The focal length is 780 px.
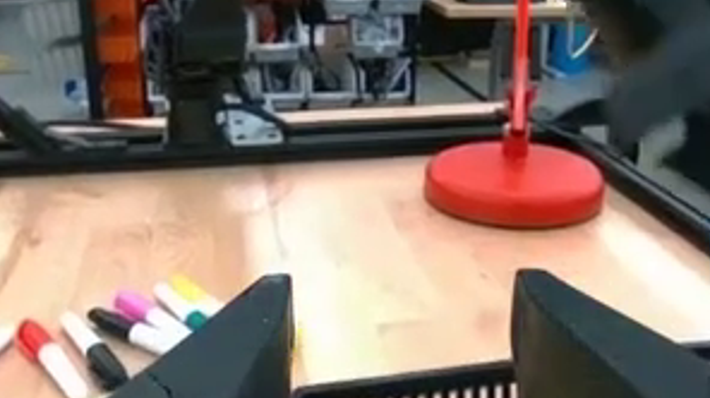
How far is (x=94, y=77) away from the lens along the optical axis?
100.58 inches

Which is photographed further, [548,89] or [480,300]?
[548,89]

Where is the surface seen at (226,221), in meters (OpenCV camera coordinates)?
(-0.103, 0.018, 0.616)

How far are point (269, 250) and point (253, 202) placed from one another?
0.096 metres

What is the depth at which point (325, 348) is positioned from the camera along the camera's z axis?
0.446m

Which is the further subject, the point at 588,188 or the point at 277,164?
the point at 277,164

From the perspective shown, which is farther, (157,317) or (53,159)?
(53,159)

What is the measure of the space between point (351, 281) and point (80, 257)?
19.9cm

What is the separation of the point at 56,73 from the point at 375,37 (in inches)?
46.77

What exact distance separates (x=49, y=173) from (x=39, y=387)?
353mm

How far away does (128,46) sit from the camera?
8.150ft

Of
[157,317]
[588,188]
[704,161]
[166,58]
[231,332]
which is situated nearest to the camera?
[231,332]

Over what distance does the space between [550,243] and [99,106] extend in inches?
89.59

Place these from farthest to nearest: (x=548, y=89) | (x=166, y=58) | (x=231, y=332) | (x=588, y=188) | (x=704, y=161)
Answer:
(x=548, y=89) → (x=166, y=58) → (x=588, y=188) → (x=704, y=161) → (x=231, y=332)

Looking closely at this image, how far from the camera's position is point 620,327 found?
8.7cm

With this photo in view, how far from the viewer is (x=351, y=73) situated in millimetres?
2355

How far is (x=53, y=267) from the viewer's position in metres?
0.536

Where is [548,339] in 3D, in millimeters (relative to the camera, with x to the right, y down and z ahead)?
(22, 16, 92)

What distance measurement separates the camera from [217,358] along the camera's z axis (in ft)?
0.252

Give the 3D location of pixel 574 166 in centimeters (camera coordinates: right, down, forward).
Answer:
(18.6, -2.8, 66.9)

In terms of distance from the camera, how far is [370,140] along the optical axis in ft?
2.510

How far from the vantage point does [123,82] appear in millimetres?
2552

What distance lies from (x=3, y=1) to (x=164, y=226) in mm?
5145
